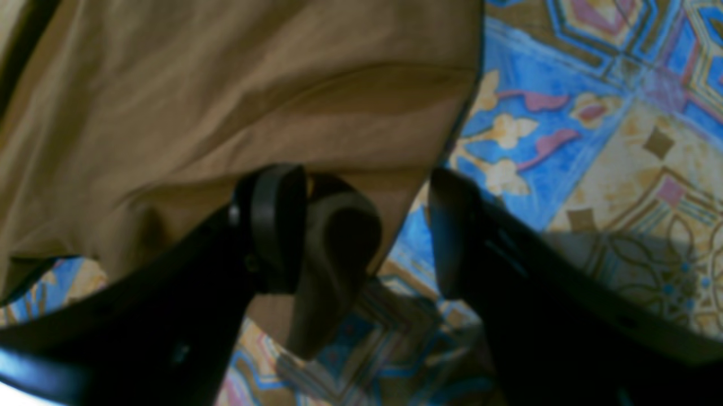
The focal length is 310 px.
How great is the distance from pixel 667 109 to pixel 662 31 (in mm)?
25

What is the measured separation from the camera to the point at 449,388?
10.9 cm

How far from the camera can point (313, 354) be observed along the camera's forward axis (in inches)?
4.80

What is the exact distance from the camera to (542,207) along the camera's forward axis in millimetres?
103

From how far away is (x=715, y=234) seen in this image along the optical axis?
0.091 metres

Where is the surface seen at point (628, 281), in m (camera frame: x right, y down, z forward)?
(0.084, 0.024, 0.096)

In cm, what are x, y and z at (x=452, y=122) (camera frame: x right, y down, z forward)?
(3.1, -2.7, 10.4)

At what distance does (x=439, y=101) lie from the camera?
0.103 m

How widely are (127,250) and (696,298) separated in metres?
0.204

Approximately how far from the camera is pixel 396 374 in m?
0.113

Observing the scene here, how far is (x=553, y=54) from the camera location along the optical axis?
0.103 metres

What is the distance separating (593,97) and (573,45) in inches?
0.74

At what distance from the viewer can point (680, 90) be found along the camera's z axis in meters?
0.094

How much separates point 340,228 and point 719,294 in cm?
11.7

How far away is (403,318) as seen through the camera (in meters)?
0.114

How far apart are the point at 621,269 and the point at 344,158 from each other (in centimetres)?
9.6

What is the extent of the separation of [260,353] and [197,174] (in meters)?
0.078

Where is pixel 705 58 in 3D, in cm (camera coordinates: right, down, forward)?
(10.5, -4.4, 9.2)
